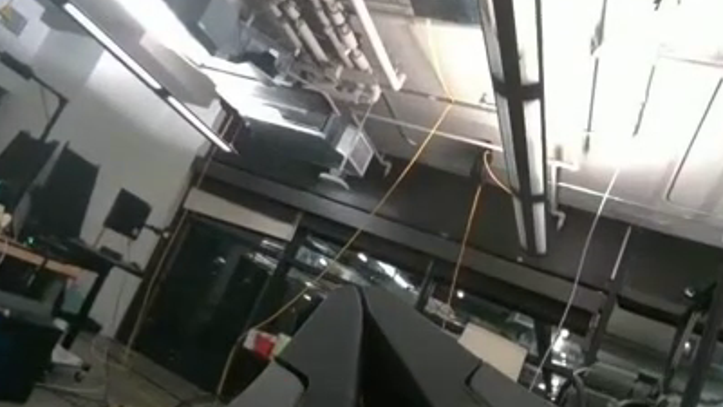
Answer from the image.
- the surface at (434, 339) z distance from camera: 0.08 meters
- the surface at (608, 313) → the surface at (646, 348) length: 0.34 meters
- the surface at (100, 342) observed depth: 4.98 meters
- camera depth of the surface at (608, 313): 4.50 meters
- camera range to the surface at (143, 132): 4.97 meters
